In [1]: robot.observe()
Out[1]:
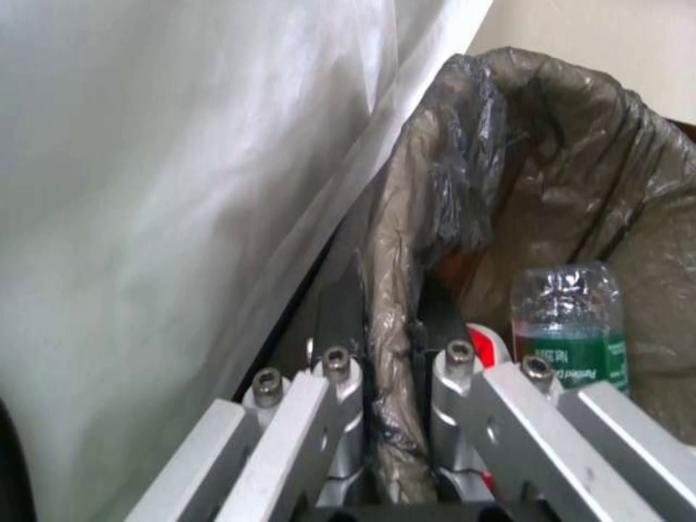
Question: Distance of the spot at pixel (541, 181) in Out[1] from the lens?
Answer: 0.203 m.

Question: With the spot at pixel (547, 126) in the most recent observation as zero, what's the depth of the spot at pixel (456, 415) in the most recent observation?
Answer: -0.086 m.

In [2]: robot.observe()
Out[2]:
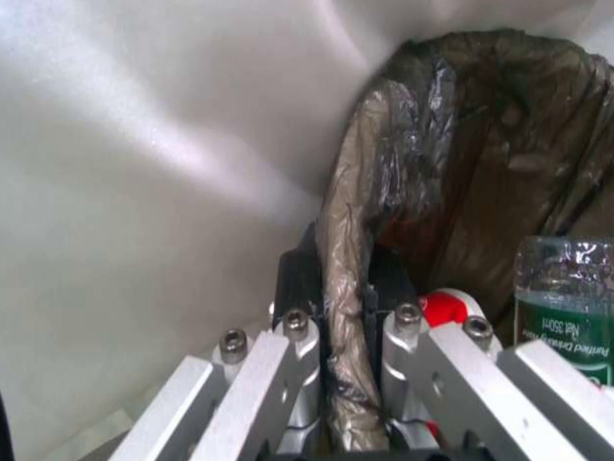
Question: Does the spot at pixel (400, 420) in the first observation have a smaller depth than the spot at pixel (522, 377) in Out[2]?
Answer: No.

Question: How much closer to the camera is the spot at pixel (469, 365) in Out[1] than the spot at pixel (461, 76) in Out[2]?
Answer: 0.058 m.

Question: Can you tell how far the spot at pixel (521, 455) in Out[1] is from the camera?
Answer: 0.074 m.

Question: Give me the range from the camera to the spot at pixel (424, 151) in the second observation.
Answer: 0.141 m.

